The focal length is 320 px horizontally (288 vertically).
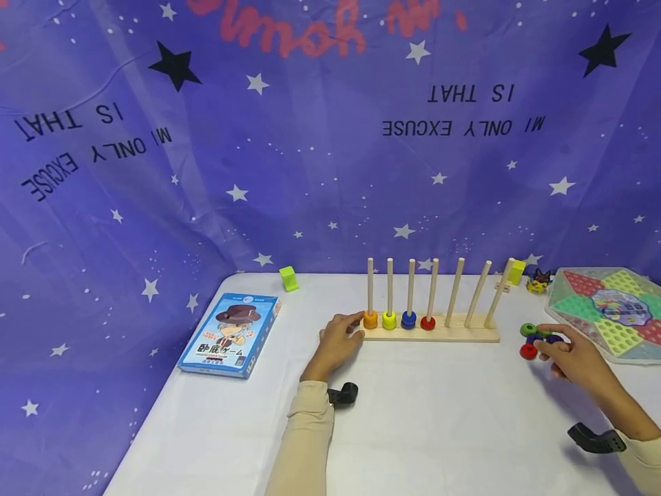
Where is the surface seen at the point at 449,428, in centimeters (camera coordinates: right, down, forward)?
(18.5, 31.4, 48.7)

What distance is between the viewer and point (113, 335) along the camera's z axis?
1.745ft

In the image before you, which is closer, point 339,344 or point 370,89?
point 370,89

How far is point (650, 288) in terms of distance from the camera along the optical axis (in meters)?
0.644

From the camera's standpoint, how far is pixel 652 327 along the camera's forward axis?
0.572m

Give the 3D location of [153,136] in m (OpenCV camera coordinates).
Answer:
(-0.286, -0.203, 0.560)

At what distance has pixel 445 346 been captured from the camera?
1.982 feet

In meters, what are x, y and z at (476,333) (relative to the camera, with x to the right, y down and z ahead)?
(0.291, 0.188, 0.617)

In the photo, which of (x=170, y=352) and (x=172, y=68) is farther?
(x=170, y=352)

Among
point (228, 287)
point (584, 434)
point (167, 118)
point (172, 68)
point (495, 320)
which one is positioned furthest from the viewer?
point (228, 287)

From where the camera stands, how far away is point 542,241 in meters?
0.678

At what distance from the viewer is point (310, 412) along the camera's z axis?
0.480 m

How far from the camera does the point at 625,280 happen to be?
669mm

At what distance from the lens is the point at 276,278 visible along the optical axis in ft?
2.663

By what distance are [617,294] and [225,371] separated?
81.4 cm

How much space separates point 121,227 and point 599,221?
0.890 meters

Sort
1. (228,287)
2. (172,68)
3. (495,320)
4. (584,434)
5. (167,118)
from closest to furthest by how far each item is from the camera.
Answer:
(584,434) → (172,68) → (167,118) → (495,320) → (228,287)

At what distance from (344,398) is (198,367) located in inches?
10.75

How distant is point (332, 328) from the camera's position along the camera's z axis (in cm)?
61.6

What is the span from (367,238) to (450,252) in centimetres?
19.7

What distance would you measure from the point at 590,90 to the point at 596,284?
45.8 centimetres

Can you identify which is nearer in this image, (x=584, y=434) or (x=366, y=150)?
(x=584, y=434)

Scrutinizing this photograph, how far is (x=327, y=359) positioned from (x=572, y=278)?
1.948 ft
